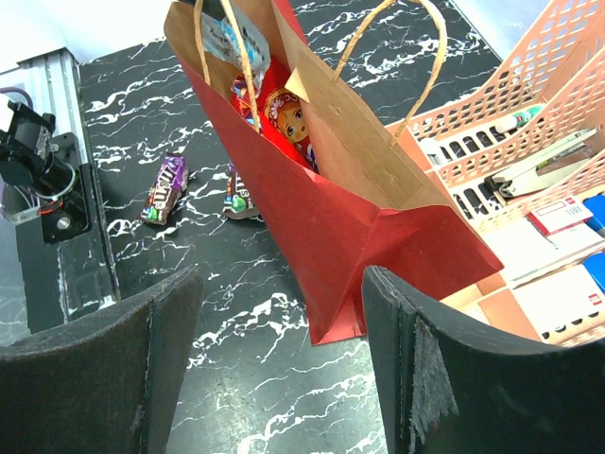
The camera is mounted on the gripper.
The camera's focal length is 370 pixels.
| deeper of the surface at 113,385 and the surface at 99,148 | The surface at 99,148 |
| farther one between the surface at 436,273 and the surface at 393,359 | The surface at 436,273 |
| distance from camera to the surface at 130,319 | 0.087 meters |
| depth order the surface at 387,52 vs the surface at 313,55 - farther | The surface at 387,52 |
